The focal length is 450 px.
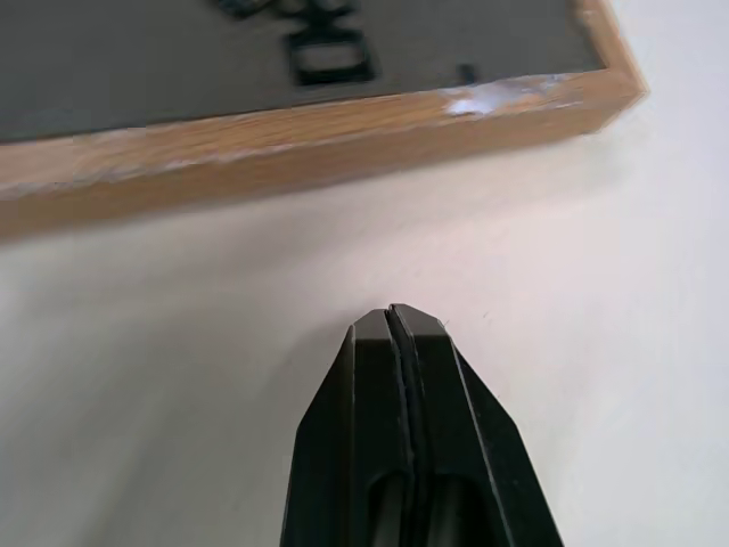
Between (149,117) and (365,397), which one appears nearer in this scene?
(365,397)

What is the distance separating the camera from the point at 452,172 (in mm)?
127

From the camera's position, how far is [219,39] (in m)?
0.10

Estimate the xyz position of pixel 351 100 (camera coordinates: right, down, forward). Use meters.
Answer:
(-0.002, -0.039, 0.101)

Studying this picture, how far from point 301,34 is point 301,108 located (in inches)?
0.81

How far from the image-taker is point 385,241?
11.6 cm

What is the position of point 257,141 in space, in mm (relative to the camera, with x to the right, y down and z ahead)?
(-21, -27, 92)

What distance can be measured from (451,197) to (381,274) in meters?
0.03

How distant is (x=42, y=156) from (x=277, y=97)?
0.05 meters

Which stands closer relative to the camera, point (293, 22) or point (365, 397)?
point (365, 397)

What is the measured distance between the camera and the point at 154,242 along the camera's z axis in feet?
0.33

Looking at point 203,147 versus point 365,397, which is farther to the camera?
point 203,147

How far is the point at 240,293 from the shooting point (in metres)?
0.10

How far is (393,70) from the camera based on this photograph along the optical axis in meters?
0.11

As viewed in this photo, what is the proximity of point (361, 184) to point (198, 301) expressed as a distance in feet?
0.17

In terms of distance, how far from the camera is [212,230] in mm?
106

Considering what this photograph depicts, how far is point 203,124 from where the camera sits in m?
0.09

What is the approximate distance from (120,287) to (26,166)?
0.097ft

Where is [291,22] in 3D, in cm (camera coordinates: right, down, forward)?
(-1.6, -5.8, 10.4)

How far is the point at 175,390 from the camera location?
9.4cm

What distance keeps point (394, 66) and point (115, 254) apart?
0.08 metres
